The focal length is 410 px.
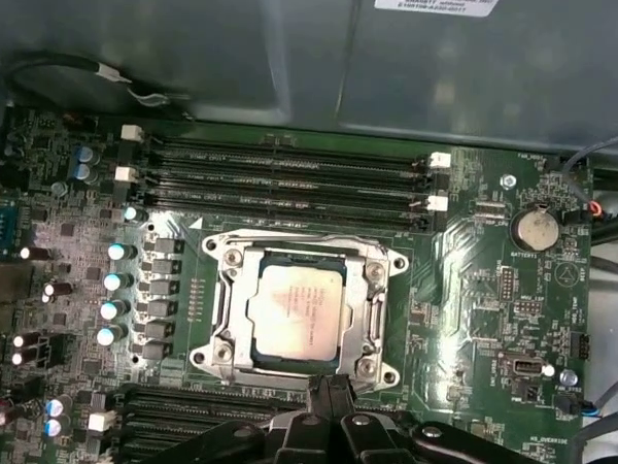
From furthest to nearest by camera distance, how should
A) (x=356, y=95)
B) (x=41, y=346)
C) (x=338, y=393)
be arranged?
1. (x=41, y=346)
2. (x=356, y=95)
3. (x=338, y=393)

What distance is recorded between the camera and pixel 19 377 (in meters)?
0.199

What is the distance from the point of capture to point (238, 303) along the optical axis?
0.197 metres

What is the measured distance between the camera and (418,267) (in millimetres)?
205

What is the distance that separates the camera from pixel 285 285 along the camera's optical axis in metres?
0.196

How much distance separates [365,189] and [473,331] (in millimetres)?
89

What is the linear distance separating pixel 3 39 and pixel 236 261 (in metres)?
0.124

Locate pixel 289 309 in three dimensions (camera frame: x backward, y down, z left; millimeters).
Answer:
(-195, 37, 9)

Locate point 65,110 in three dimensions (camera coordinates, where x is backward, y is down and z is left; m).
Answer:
(-0.191, -0.058, 0.116)

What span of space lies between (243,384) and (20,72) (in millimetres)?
165

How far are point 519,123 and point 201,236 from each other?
15.7 cm

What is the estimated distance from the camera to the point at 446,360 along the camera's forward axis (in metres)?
0.202

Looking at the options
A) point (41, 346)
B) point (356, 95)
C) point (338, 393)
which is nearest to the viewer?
point (338, 393)

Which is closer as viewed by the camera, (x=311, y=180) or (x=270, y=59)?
(x=270, y=59)

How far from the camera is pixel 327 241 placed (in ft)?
0.665

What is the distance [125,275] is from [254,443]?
0.132 metres

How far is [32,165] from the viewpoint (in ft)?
0.679

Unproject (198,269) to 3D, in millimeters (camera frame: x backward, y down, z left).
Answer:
(-204, 19, 55)

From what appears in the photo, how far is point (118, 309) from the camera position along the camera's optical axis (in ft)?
0.642

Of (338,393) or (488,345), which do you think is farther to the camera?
(488,345)

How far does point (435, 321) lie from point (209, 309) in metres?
0.112

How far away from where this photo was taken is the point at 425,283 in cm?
20.4

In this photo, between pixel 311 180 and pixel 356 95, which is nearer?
pixel 356 95
